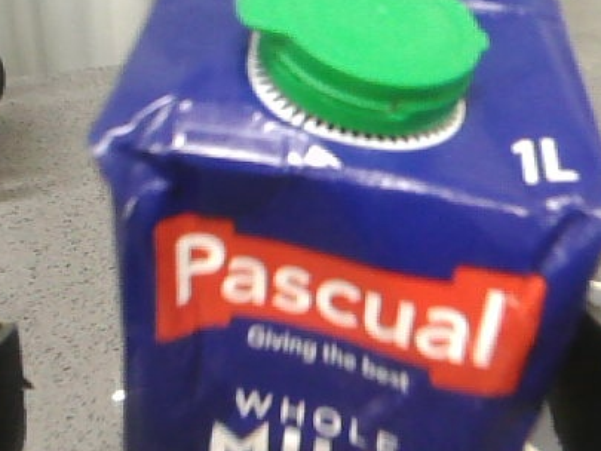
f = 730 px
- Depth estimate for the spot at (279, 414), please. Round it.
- 11 centimeters
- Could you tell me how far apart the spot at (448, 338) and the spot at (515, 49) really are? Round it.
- 5 centimeters
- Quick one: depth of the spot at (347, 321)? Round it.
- 10 centimeters
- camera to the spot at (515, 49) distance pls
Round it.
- 11 centimeters
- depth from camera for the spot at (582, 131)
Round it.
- 10 centimeters
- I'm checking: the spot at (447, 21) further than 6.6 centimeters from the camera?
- yes
